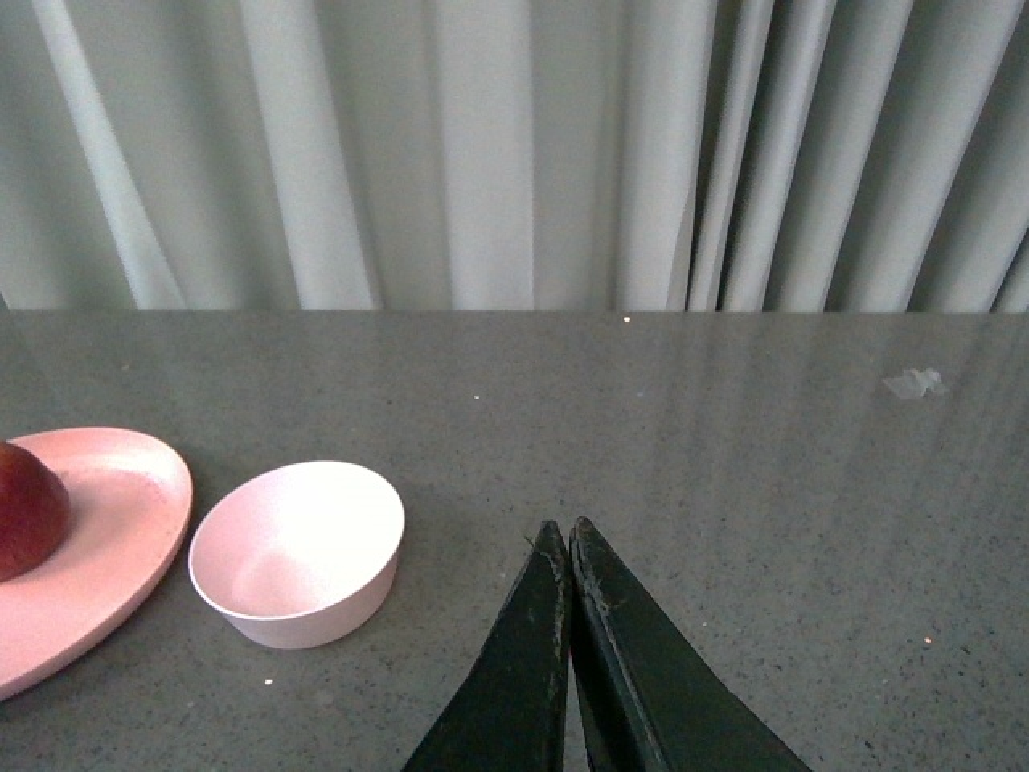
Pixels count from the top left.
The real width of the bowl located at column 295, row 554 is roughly 118 mm.
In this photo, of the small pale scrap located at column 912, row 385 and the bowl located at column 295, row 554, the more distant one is the small pale scrap.
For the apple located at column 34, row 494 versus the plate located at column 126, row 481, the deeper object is the plate.
